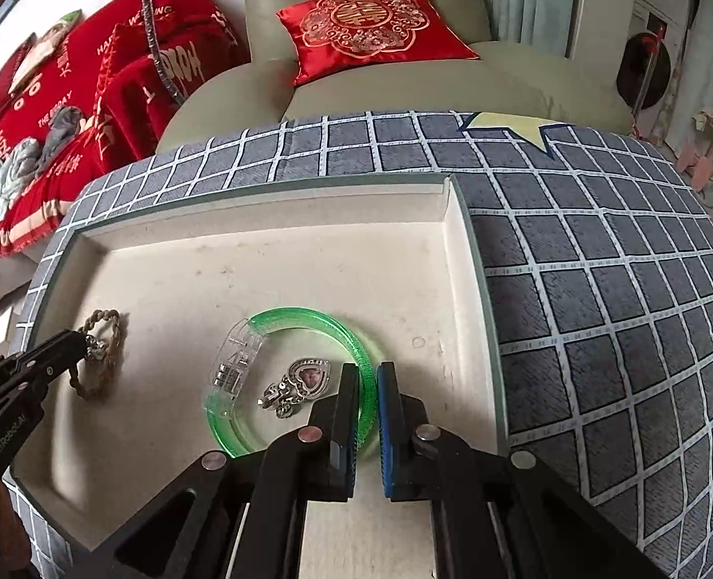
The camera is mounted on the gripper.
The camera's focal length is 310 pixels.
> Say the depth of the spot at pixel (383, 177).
154 mm
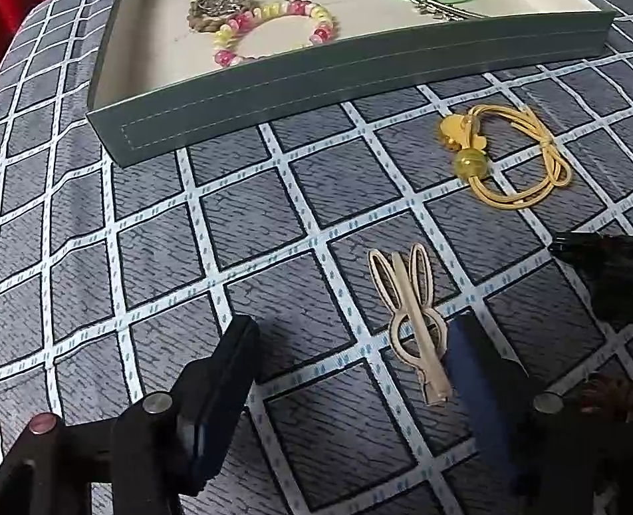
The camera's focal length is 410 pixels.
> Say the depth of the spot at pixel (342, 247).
144 mm
